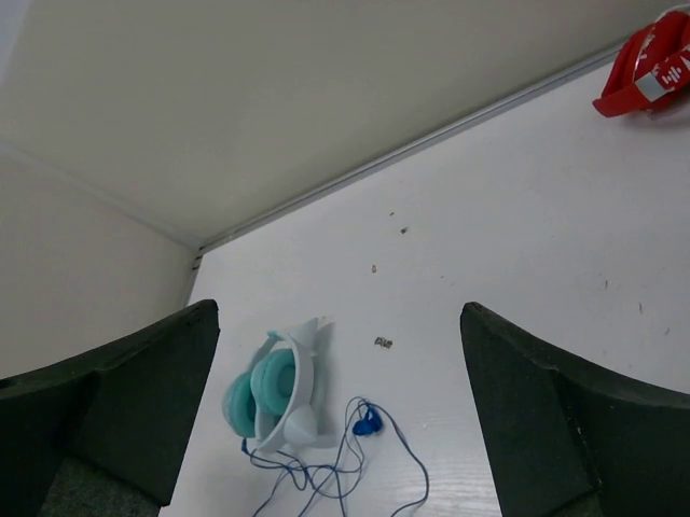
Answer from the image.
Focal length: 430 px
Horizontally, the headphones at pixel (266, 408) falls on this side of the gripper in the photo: left
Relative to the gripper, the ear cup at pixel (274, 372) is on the left.
